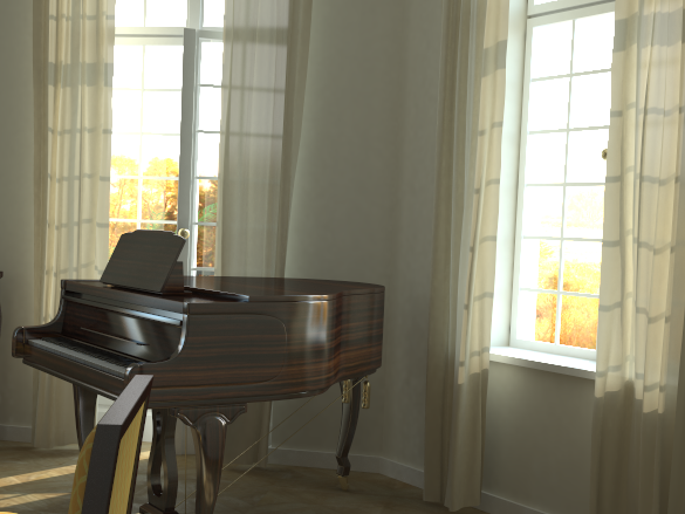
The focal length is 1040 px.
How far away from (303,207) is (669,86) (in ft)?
8.48

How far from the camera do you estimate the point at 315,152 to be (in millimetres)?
6384

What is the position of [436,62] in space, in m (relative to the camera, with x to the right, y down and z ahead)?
(0.54, -1.11, 6.01)

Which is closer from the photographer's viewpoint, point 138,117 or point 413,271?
point 413,271

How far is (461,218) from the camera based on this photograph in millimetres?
5589

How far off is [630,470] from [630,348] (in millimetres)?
546

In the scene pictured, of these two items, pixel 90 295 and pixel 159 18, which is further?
pixel 159 18

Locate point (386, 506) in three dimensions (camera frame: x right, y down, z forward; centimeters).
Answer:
(24, 135, 556)

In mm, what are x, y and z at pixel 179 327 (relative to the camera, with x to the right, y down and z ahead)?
(-677, 292, 4296)

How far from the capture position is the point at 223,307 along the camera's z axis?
4.28 m

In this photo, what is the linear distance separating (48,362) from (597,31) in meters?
3.24

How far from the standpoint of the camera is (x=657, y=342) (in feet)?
14.6

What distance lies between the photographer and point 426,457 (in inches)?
221

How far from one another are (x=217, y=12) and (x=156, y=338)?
305 cm

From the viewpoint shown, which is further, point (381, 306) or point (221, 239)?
point (221, 239)

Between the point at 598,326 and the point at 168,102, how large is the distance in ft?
11.3

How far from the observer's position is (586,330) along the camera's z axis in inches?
214

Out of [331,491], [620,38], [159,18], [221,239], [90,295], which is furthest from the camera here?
[159,18]

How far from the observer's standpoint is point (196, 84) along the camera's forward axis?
258 inches

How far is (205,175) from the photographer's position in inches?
260

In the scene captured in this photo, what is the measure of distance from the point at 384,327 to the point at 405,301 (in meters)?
0.25

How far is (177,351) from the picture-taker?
4199mm

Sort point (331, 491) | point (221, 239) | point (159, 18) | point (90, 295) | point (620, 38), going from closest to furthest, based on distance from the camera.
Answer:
point (620, 38), point (90, 295), point (331, 491), point (221, 239), point (159, 18)
